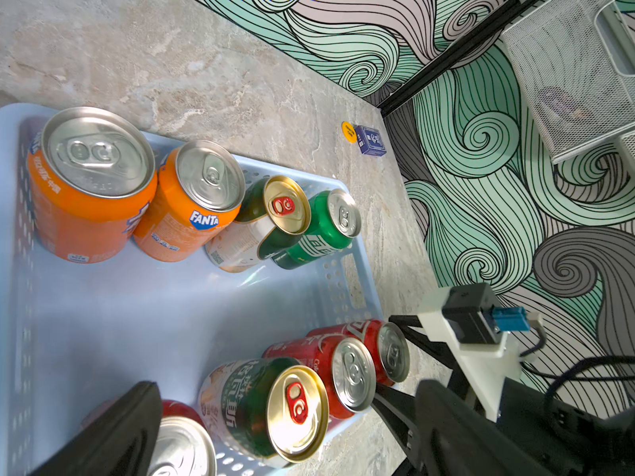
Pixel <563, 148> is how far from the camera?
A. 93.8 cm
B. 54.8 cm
B
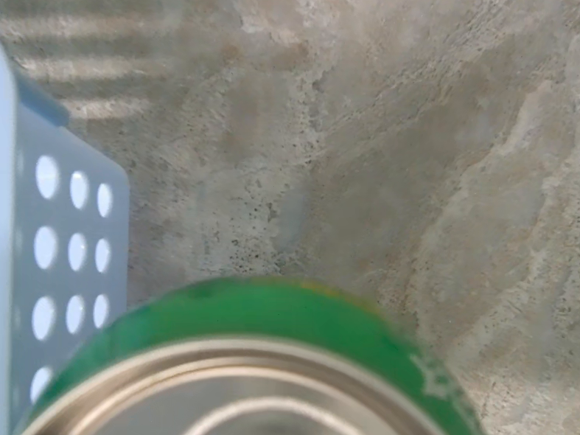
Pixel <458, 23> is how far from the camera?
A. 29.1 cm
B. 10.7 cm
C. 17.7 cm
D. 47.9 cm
C
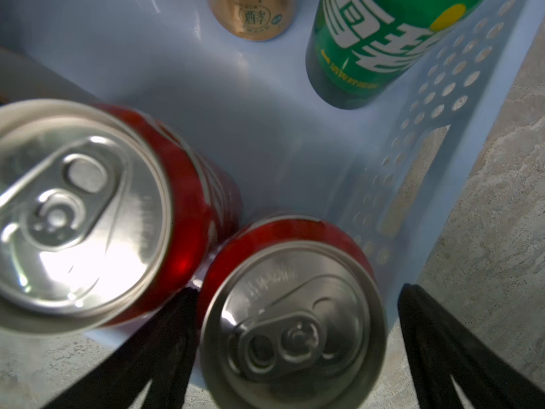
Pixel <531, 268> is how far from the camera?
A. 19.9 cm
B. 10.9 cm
A
